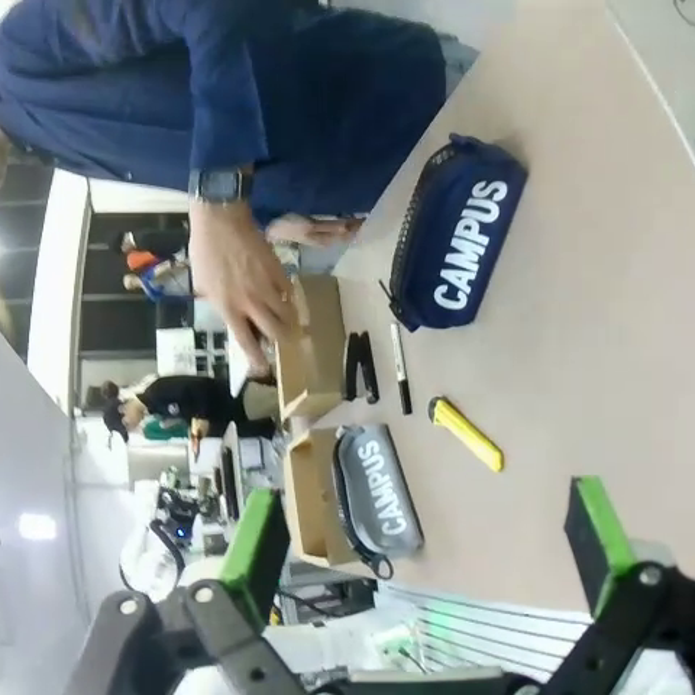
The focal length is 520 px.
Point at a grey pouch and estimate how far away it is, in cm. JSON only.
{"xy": [378, 520], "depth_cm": 71.3}
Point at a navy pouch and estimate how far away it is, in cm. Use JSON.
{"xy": [472, 181], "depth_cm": 47.2}
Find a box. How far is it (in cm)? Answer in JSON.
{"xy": [312, 358], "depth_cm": 92.1}
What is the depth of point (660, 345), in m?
0.353
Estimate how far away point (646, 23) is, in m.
1.106
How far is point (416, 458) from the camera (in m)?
0.713
